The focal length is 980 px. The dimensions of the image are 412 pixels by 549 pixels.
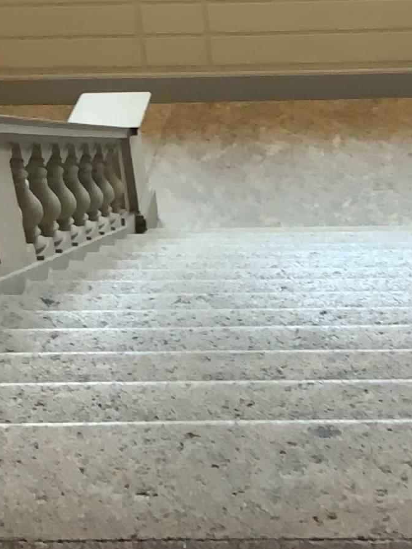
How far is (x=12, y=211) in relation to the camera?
419 centimetres

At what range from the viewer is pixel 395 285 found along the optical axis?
13.3 ft

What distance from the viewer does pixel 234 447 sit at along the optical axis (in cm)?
223

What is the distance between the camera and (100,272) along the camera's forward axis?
4421 mm

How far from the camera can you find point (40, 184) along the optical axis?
496 centimetres

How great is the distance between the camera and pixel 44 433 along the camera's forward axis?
232 centimetres

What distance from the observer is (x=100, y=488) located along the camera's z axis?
205cm

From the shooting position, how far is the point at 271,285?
162 inches

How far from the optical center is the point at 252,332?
334 cm
